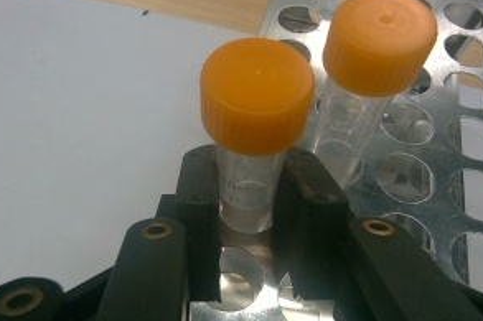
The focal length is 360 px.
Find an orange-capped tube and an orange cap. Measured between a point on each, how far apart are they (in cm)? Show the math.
Orange-capped tube: at (381, 35), depth ≈ 6.9 cm
Orange cap: at (256, 81), depth ≈ 5.8 cm
Difference across the image ≈ 2.8 cm
Depth difference = 6.9 - 5.8 = 1.1 cm
Distance = √(difference across the image² + depth difference²) = √(2.8² + 1.1²) = 3.0 cm
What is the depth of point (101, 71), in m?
0.24
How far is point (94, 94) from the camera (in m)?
0.23
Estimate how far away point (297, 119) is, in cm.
6.0
